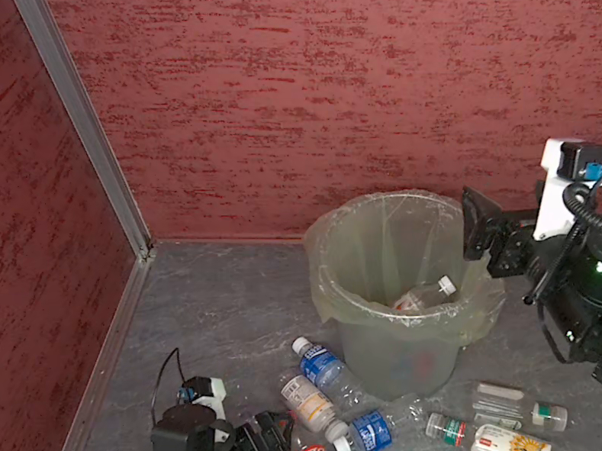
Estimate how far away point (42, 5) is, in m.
0.866
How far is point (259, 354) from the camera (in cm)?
105.7
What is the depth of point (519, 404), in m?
0.969
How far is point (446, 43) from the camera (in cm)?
90.5
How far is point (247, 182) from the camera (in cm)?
114.2
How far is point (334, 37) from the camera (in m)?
0.903
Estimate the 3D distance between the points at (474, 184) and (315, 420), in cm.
57.5
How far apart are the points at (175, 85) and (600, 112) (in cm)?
76.3
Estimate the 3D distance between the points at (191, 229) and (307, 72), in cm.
49.0
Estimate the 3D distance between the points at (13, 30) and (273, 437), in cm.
73.8
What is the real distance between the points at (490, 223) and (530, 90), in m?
0.560
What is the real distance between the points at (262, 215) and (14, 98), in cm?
49.3
